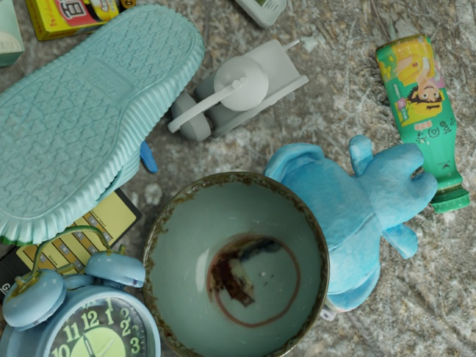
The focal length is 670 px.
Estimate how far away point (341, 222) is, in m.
0.62
